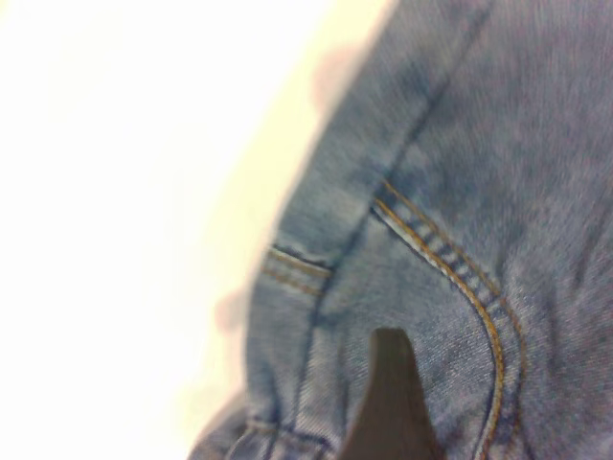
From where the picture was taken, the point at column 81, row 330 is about 26.2 cm away.
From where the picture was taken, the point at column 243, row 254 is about 24.8 cm away.
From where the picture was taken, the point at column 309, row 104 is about 24.0 cm away.
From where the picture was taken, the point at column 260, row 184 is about 24.5 cm away.
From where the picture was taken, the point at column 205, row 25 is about 24.4 cm away.
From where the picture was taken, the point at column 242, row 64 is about 24.3 cm away.
